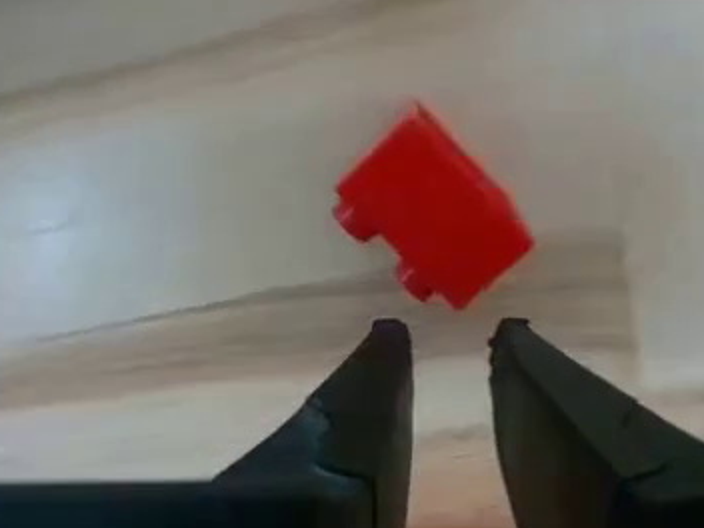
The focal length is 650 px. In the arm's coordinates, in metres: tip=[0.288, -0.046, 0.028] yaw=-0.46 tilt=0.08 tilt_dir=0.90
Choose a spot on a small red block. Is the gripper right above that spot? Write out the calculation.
Small red block: pixel (435, 233)
Where the gripper would land: (445, 310)
Gap right in the picture: about -0.002 m
Gap up in the picture: about 0.016 m
Picture right, in the arm's axes = (cos(yaw), sin(yaw)) = (cos(-0.46), sin(-0.46)) = (0.896, -0.444)
Picture up, in the arm's axes = (-sin(yaw), cos(yaw)) = (0.444, 0.896)
Move = gap right * picture right + gap up * picture up = -0.002 * (0.896, -0.444) + 0.016 * (0.444, 0.896) = (0.005, 0.015) m
New position = tip + move = (0.288, -0.046) + (0.005, 0.015) = (0.293, -0.031) m
Distance to move = sqrt(0.005^2 + 0.015^2) = 0.016 m
Lined up (within 0.02 m)? 0.016 < 0.02, so yes
